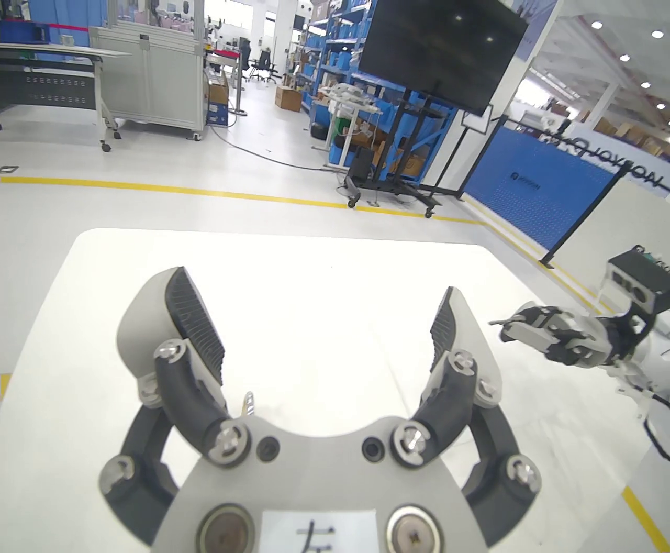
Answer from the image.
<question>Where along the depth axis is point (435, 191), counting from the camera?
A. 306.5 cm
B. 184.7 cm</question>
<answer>A</answer>
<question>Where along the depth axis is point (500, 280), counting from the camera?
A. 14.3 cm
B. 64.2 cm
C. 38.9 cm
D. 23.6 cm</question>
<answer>B</answer>
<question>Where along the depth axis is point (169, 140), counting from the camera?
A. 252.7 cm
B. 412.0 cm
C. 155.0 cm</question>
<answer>A</answer>
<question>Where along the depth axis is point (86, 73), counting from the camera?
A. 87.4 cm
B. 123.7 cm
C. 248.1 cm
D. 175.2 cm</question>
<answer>D</answer>
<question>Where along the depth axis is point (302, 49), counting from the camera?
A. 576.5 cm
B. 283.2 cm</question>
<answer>A</answer>
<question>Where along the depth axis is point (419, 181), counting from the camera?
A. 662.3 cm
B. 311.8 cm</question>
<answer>B</answer>
